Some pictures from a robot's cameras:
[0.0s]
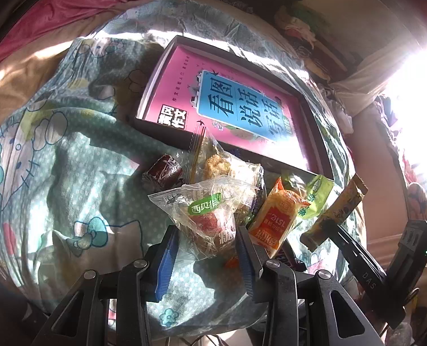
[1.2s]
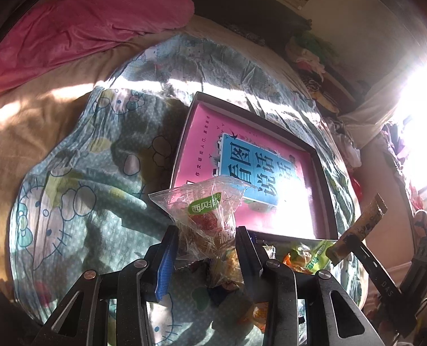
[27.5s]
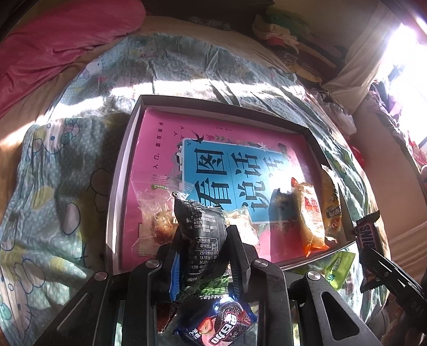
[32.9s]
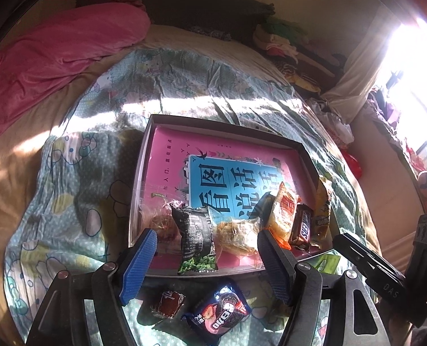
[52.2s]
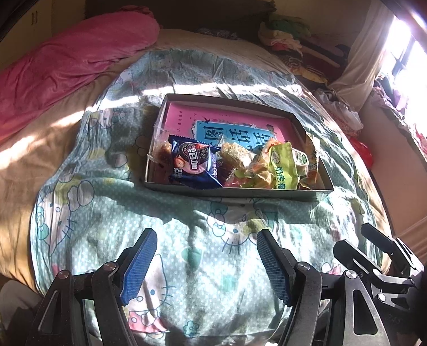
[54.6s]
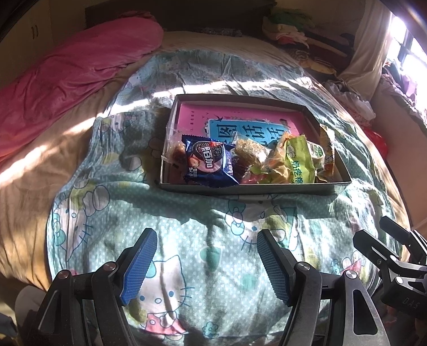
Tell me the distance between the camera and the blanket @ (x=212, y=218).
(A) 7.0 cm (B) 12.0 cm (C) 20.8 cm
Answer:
(C)
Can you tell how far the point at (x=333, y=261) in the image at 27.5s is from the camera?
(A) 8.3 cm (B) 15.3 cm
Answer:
(B)
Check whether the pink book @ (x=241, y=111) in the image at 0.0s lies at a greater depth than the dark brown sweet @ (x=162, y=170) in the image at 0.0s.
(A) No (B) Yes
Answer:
(B)
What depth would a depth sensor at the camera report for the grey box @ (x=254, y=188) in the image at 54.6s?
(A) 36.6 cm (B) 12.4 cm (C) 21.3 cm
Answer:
(C)
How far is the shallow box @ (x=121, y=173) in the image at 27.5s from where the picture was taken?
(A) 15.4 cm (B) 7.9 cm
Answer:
(A)
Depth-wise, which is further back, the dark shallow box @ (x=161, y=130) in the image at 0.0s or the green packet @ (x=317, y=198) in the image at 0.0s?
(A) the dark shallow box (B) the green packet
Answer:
(B)
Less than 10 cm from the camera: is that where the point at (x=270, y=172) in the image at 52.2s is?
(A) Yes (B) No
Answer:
(B)
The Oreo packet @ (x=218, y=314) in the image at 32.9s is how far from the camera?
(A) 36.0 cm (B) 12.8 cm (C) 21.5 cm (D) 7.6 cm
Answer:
(B)
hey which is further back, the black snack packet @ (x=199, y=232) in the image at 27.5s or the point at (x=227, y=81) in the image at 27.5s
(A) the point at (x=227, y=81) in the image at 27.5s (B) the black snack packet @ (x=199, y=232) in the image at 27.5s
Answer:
(A)
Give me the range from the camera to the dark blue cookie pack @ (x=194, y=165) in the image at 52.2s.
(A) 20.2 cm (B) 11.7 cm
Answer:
(A)
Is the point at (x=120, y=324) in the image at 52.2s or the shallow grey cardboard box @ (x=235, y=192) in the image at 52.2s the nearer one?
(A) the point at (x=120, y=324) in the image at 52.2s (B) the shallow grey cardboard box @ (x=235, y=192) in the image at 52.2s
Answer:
(A)
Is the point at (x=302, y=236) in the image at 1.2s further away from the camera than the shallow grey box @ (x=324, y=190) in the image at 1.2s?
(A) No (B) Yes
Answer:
(A)
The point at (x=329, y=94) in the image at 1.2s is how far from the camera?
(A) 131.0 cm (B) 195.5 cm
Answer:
(A)
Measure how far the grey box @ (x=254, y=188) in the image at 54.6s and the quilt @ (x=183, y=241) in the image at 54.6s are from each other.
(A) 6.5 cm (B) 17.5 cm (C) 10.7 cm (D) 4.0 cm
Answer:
(C)
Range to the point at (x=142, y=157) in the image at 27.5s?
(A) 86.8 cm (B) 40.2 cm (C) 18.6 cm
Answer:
(C)
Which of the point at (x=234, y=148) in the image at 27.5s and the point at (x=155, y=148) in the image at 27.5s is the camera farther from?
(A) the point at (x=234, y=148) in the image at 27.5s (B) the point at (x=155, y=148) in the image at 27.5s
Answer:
(A)
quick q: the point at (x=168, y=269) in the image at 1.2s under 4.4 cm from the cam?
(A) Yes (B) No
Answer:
(B)
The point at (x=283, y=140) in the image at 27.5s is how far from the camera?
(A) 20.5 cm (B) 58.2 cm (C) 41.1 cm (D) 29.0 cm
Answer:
(D)
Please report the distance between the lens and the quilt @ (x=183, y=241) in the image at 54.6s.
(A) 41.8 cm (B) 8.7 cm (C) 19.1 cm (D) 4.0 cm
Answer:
(C)
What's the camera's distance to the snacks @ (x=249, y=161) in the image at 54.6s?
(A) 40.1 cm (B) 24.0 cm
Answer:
(B)
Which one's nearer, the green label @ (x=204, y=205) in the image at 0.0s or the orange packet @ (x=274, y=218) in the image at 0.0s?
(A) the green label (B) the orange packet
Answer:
(A)
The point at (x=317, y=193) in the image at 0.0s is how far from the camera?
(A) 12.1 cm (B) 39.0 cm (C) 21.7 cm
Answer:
(C)
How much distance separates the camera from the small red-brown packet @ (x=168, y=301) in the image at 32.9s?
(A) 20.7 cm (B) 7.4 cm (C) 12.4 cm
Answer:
(C)
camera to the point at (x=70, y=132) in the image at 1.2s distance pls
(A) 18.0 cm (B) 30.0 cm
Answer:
(A)
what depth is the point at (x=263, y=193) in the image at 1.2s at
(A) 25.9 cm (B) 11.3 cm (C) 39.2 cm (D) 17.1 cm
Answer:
(A)
